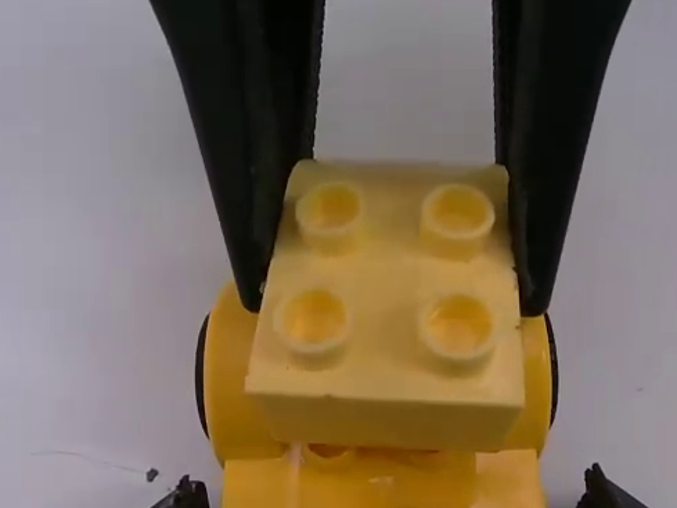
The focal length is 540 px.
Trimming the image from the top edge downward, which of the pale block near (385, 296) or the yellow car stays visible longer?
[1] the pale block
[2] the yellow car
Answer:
2
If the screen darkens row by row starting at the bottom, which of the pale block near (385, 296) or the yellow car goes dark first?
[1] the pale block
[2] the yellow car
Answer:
2
